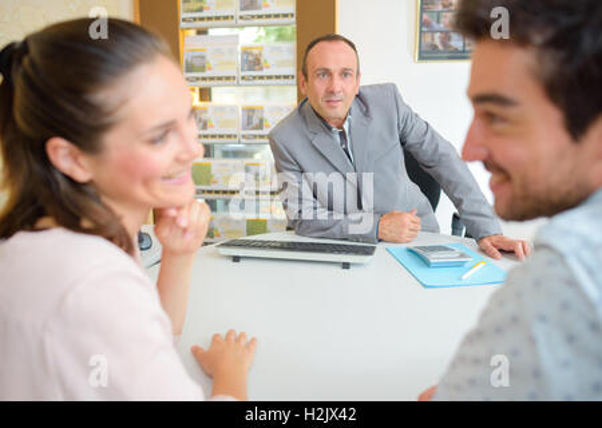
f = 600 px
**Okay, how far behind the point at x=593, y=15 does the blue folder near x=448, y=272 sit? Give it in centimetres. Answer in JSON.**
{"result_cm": 62.8}

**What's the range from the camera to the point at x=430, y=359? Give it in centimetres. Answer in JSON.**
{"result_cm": 114.3}

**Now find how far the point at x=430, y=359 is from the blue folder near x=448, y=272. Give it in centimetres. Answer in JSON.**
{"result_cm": 40.2}

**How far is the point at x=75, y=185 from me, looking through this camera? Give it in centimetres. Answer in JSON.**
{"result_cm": 104.7}

